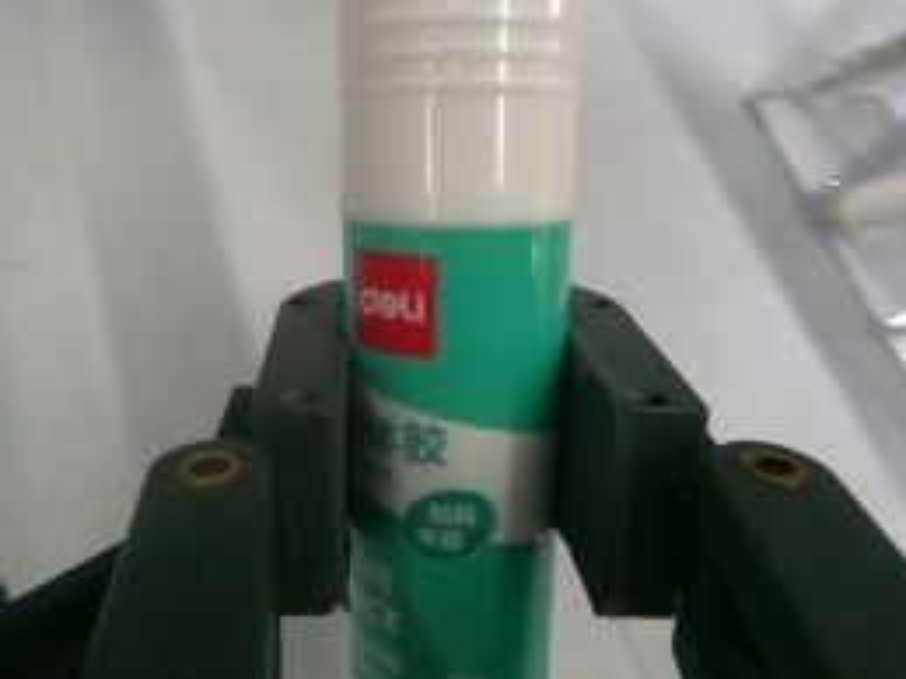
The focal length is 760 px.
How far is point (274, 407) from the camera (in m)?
0.073
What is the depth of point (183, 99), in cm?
18.6
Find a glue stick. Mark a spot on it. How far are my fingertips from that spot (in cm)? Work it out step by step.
Where the fingertips would meet: at (436, 347), depth ~ 11.2 cm
Glue stick: at (456, 15), depth ~ 7.5 cm
Forward = object depth - fingertip depth = 7.5 - 11.2 = -3.7 cm
Right of the fingertips ~ -0.1 cm
Down from the fingertips ~ -3.5 cm
Distance = sqrt(forward**2 + right**2 + down**2) = sqrt((-3.7)**2 + (-0.1)**2 + (-3.5)**2) = 5.1 cm
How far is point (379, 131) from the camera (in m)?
0.081
